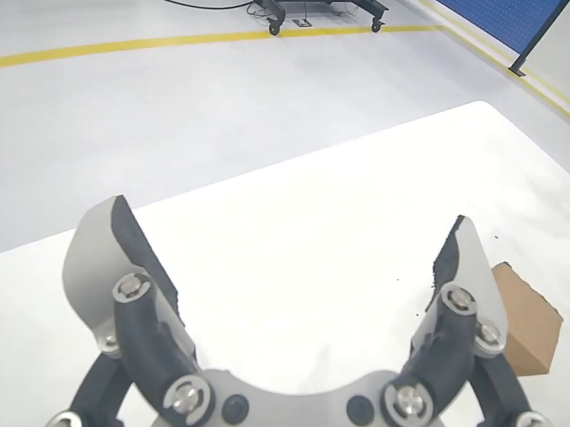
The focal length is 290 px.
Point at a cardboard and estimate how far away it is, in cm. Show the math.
Location: (535, 323)
Opposite edges: (525, 282), (538, 374)
Apparent size = √((538 − 525)² + (374 − 282)²) = 93 px
Physical size ≈ 9.5 cm
Distance = focal length × physical size / apparent size = 290 × 9.5 / 93 = 29.6 cm
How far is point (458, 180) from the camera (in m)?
0.507
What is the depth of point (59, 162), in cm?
101.6
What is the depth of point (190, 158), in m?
1.161
